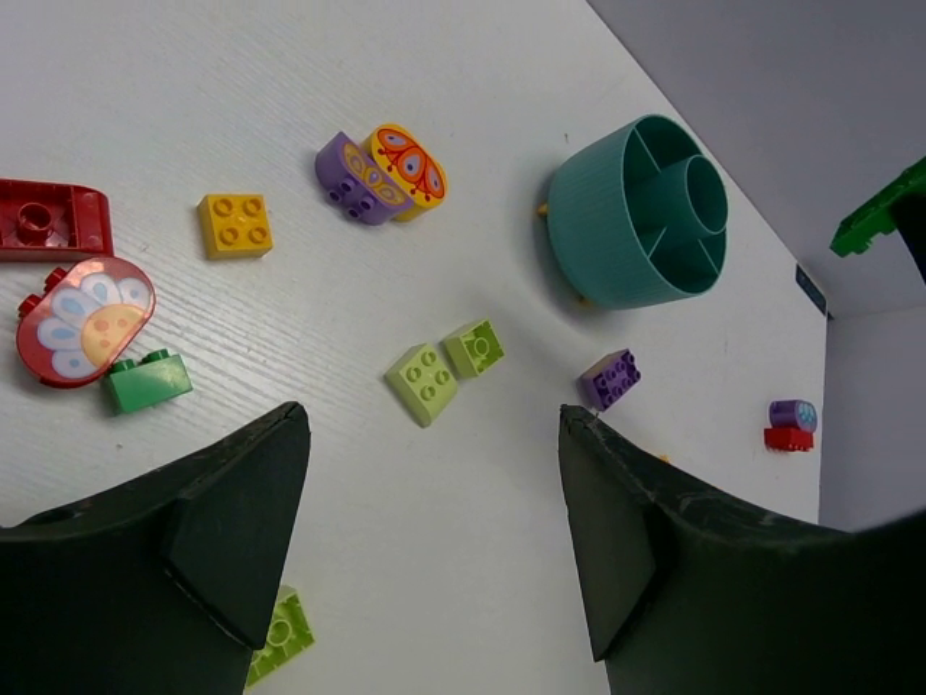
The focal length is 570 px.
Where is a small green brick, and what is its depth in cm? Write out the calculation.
Position in the image: (423, 380)
Edges: (404, 355), (443, 407)
Apparent size = √((443 - 404)² + (407 - 355)²) = 65 px
Actual size ≈ 4.4 cm
Distance from the camera = focal length × actual size / apparent size = 570 × 4.4 / 65 = 38.6 cm
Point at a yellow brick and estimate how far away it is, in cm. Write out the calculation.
Position in the image: (236, 225)
Edges: (203, 227), (268, 222)
Apparent size = √((268 - 203)² + (227 - 222)²) = 65 px
Actual size ≈ 3.4 cm
Distance from the camera = focal length × actual size / apparent size = 570 × 3.4 / 65 = 29.8 cm
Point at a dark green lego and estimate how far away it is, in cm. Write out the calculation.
Position in the image: (873, 220)
Edges: (873, 197), (896, 226)
Apparent size = √((896 - 873)² + (226 - 197)²) = 37 px
Actual size ≈ 1.8 cm
Distance from the camera = focal length × actual size / apparent size = 570 × 1.8 / 37 = 27.7 cm
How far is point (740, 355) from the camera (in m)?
0.68
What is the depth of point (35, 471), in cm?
25.8
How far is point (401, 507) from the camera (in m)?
0.37
